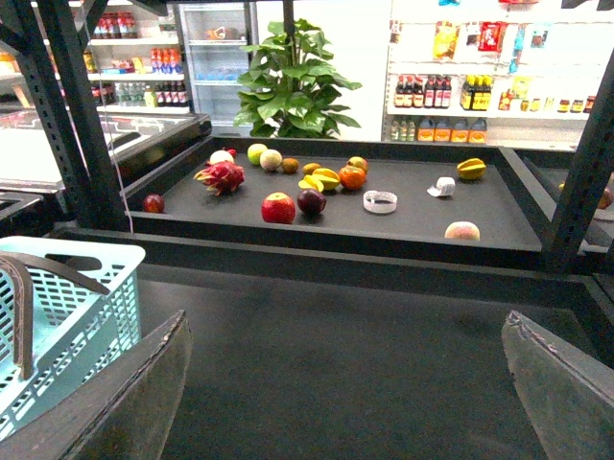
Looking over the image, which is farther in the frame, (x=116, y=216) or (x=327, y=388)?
(x=116, y=216)

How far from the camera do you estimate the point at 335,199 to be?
1217 mm

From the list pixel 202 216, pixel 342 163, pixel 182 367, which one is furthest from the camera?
pixel 342 163

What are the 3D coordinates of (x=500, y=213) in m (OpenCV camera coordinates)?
(0.562, -0.062, 1.107)

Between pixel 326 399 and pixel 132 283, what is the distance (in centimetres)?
34.8

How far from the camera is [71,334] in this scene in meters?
0.452

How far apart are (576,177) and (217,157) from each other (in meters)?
1.162

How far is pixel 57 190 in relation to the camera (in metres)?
0.944

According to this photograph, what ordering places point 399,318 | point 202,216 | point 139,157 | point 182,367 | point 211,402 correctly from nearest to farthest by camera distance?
point 182,367 → point 211,402 → point 399,318 → point 202,216 → point 139,157

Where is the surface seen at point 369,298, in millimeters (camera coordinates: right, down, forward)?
(128, 132, 788)

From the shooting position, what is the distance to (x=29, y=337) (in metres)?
0.371

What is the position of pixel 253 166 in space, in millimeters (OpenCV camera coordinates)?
(-211, -268, 1500)

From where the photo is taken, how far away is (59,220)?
3.165ft

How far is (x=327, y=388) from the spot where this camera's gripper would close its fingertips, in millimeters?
553

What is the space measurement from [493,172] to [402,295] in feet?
2.731

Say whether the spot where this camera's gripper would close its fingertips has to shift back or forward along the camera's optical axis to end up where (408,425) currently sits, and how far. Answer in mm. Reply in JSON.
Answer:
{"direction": "forward", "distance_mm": 449}

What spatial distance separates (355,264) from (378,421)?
327mm

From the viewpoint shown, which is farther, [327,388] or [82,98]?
[82,98]

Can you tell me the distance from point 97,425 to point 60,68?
0.937 m

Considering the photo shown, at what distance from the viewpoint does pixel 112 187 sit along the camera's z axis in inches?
36.50

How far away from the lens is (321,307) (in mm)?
769

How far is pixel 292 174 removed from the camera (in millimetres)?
1409

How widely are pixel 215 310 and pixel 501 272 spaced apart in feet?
1.883

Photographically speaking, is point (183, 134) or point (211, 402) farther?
point (183, 134)

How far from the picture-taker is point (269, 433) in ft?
1.778

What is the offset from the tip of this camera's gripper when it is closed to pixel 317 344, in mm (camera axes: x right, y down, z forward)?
(9, 175, 584)

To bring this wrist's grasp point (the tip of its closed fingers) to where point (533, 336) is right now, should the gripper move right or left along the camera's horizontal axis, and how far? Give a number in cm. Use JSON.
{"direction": "right", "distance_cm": 4.3}
